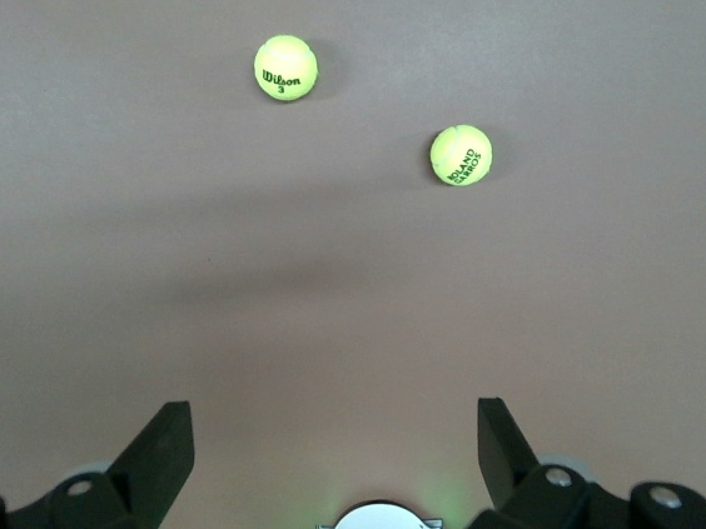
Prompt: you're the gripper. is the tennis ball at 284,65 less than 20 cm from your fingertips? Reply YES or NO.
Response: NO.

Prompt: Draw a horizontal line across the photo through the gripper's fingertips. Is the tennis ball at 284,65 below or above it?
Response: Above.

